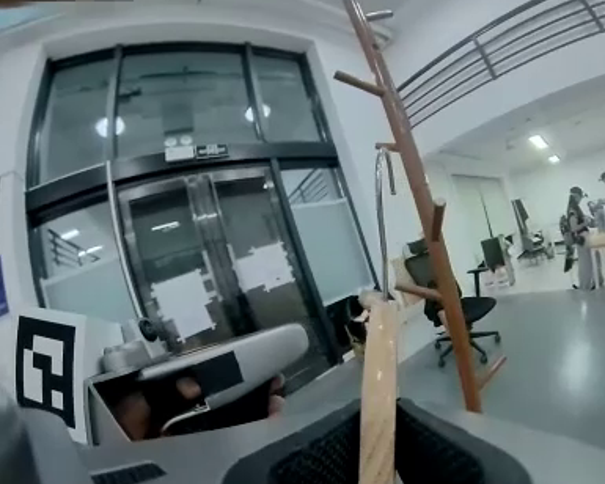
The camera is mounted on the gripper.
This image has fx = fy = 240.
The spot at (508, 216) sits 15.2ft from the camera.
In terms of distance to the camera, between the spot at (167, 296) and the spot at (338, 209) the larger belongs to the spot at (338, 209).
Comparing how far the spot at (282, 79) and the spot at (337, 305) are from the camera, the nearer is the spot at (337, 305).
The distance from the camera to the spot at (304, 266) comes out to 9.4ft.
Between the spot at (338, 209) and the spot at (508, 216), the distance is 16.0ft.
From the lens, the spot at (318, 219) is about 10.5ft away.
